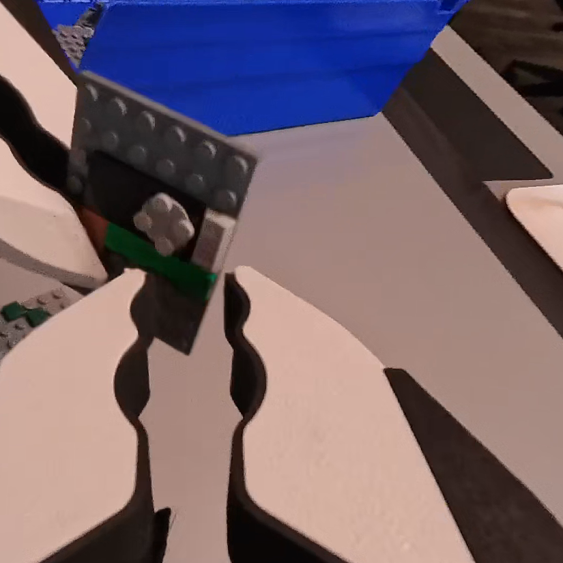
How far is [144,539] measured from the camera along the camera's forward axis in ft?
0.236

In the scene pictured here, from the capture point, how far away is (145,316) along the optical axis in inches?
4.35

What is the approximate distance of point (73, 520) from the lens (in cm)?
6.4

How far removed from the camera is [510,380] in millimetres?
340

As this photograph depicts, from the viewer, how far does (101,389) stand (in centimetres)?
8.5

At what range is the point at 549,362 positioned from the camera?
36.3cm
